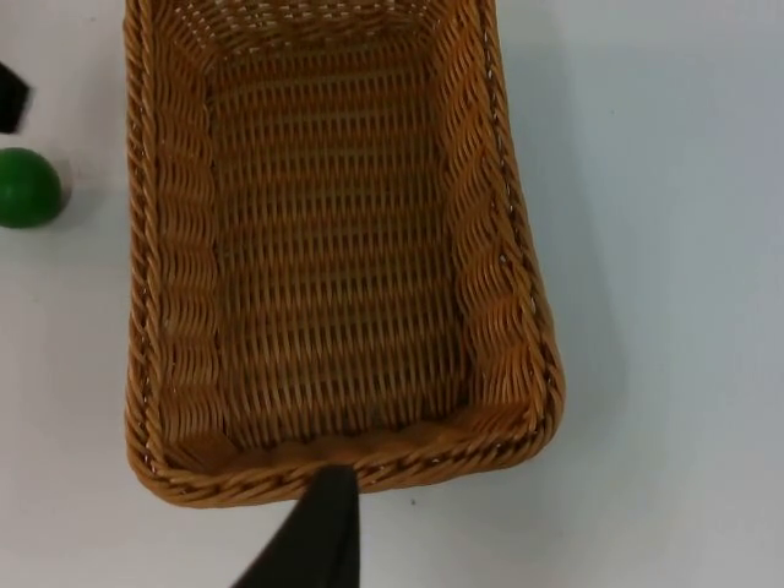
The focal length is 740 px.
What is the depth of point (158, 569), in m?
0.369
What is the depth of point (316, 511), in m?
0.097
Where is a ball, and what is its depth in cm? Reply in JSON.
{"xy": [27, 186], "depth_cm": 40.2}
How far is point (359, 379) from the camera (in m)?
0.394
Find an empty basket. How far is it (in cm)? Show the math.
Position in the image: (152, 306)
Endpoints: (132, 253), (532, 252)
Size in the image = √((532 - 132)² + (253 - 252)²) = 400 px
True size ≈ 18.7 cm
Depth = focal length × true size / size in the image = 740 × 18.7 / 400 = 34.6 cm
